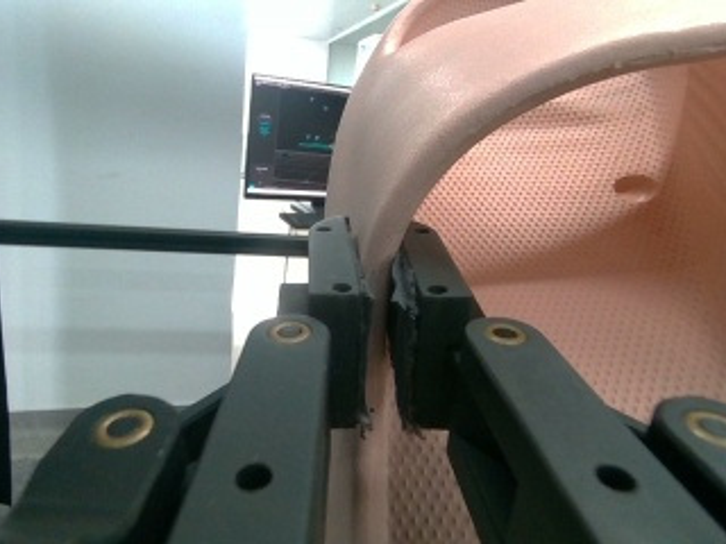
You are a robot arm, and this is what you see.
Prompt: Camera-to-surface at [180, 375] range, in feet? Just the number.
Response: 5

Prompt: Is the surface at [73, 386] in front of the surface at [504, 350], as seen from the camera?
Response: no

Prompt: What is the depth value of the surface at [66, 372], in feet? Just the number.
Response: 5

